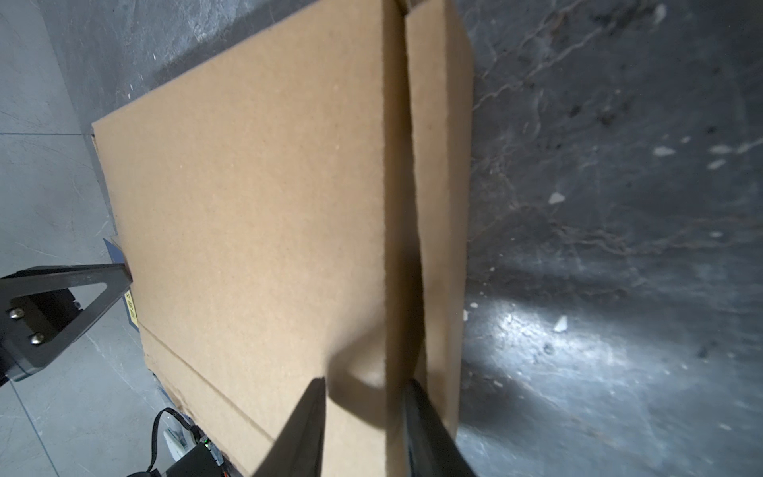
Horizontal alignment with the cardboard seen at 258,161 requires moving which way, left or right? left
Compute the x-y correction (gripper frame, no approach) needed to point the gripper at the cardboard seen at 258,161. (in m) 0.036 m to the left, then 0.068 m up
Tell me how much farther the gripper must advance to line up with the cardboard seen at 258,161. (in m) 0.035 m
